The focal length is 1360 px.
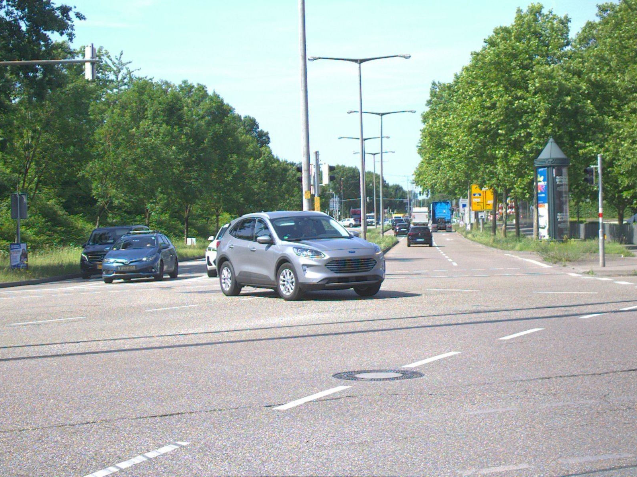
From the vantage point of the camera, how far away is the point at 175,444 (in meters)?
9.50

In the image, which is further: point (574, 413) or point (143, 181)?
point (143, 181)

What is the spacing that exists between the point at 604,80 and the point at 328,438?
6422cm

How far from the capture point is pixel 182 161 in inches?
2889

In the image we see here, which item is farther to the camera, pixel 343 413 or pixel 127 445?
pixel 343 413

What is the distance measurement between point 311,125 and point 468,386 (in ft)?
74.6

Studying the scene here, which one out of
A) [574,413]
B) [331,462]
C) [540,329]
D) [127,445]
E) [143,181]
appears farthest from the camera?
[143,181]

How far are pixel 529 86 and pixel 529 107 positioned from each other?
2369 millimetres

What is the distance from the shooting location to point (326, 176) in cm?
3755

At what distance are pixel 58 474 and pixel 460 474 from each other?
2.48 m

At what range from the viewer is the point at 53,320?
872 inches

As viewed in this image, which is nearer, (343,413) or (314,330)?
(343,413)

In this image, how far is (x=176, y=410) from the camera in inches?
433

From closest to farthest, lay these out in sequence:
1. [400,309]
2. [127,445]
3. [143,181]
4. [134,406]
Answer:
[127,445] → [134,406] → [400,309] → [143,181]

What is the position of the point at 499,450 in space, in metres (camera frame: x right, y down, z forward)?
(1.19, 1.39, 9.01)

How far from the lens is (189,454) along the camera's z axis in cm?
901

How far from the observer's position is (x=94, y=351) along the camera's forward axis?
641 inches

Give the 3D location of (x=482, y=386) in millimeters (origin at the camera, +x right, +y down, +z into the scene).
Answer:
(1459, 1311, 12142)

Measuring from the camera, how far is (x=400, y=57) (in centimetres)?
7000

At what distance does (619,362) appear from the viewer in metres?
13.8

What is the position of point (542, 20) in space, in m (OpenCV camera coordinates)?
(12.09, -11.74, 73.92)

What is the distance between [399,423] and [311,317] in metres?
10.6

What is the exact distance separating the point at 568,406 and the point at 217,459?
11.1ft
